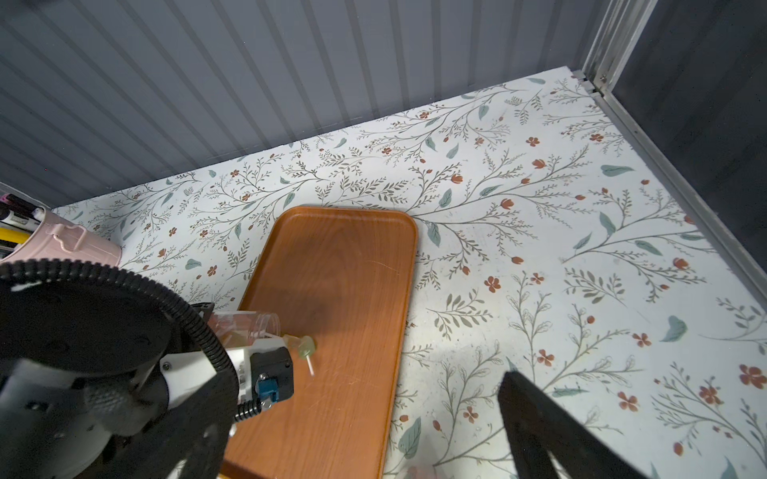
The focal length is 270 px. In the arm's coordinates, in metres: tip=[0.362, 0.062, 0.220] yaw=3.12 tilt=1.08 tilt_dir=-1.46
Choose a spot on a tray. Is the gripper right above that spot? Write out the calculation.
Tray: at (353, 257)
Where the gripper would land: (422, 416)
Error right in the picture ≈ -0.077 m
Error up in the picture ≈ 0.168 m
Picture right, in the arm's axes = (cos(yaw), sin(yaw)) = (cos(3.12), sin(3.12)) = (-1.000, 0.022)
Picture up, in the arm's axes = (-sin(yaw), cos(yaw)) = (-0.022, -1.000)
Move = error right × picture right + error up × picture up = -0.077 × (-1.000, 0.022) + 0.168 × (-0.022, -1.000) = (0.073, -0.170) m
Goal = tip + move = (0.362, 0.062) + (0.073, -0.170) = (0.435, -0.108) m
Length of the move = √(0.073² + (-0.170)²) = 0.185 m
Lined up (within 0.02 m)? 0.185 ≥ 0.02, so no
